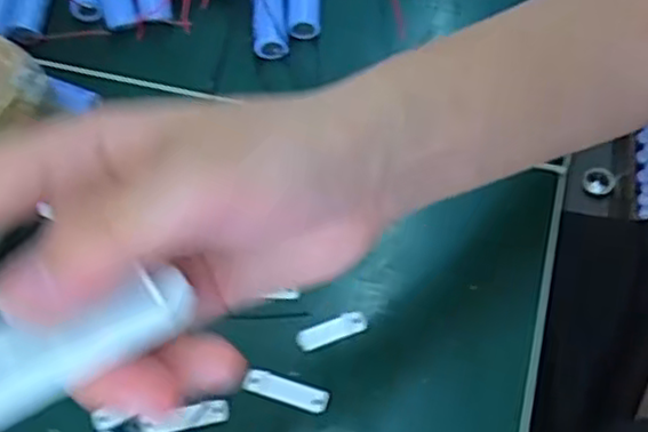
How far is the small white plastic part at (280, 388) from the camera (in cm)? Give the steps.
Edges: (244, 377), (327, 406)
True size ≈ 4.0 cm
Size in the image = √((327 − 244)² + (406 − 377)²) = 88 px
Focal length ≈ 780 px
Depth = focal length × true size / size in the image = 780 × 4.0 / 88 = 35.5 cm
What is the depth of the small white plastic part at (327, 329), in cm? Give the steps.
Edges: (296, 344), (366, 318)
True size ≈ 3.5 cm
Size in the image = √((366 − 296)² + (344 − 318)²) = 75 px
Depth = focal length × true size / size in the image = 780 × 3.5 / 75 = 36.4 cm
